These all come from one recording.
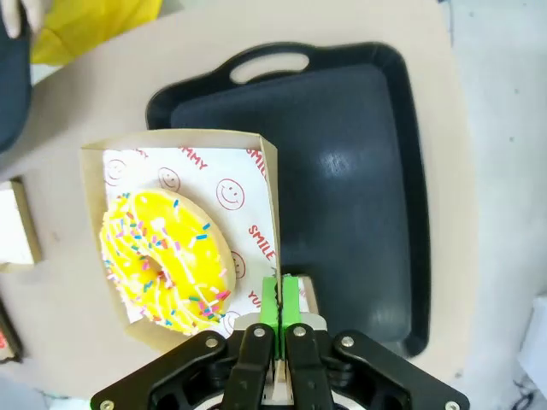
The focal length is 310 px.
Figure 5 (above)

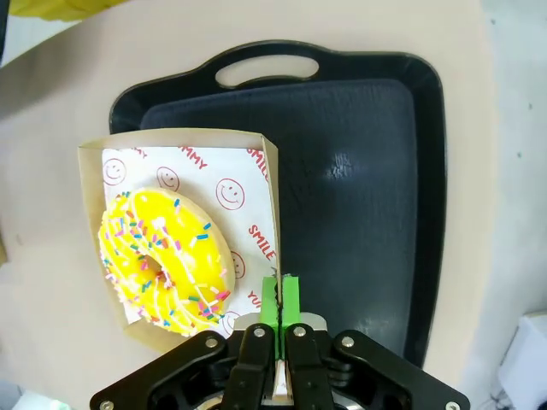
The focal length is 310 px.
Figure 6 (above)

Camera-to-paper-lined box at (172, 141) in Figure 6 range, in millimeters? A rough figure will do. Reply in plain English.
The paper-lined box at (172, 141) in Figure 6 sits about 161 mm away.
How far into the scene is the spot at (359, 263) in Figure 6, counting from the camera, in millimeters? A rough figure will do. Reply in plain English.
287 mm from the camera.
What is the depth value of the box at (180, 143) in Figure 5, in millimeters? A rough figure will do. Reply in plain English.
Maybe 161 mm.
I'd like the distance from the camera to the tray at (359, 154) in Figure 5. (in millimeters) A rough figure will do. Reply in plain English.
Around 329 mm.
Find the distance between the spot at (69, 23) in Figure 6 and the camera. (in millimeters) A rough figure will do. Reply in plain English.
That's 241 mm.
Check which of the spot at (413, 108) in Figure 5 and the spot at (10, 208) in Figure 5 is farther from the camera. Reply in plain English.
The spot at (10, 208) in Figure 5, it's more distant.
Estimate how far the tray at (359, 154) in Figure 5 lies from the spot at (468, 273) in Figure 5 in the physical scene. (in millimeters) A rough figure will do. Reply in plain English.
Around 224 mm.
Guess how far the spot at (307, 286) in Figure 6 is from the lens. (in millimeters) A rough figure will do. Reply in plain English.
Roughly 298 mm.
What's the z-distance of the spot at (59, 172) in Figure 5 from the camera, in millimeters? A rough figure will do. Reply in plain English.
366 mm, roughly.
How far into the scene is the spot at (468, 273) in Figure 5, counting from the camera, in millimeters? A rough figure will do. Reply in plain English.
Approximately 354 mm.
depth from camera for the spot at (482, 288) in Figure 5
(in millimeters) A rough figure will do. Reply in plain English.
Estimated at 1227 mm.
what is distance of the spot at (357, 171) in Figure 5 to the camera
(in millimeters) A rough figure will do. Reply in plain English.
Its depth is about 333 mm.
